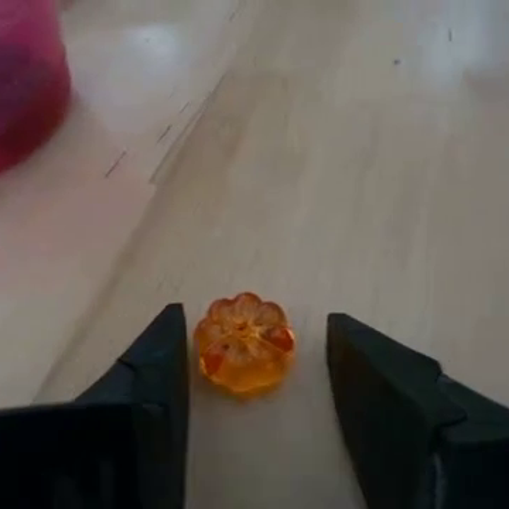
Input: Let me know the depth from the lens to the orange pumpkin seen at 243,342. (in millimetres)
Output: Roughly 106 mm.
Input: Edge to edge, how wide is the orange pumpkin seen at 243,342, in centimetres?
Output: Roughly 2.3 cm.
